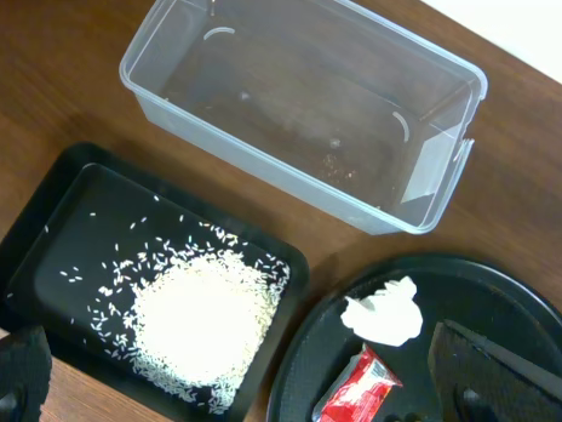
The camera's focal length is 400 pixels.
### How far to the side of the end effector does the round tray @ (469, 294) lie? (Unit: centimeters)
right 24.9 cm

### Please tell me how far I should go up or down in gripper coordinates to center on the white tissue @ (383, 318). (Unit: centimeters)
down 19.3 cm

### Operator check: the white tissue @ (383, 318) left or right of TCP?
right

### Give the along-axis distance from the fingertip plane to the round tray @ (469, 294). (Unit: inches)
roughly 10.8 in

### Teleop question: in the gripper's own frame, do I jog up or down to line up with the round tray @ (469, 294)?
down

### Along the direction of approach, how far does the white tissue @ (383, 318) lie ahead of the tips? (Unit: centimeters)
roughly 22.2 cm

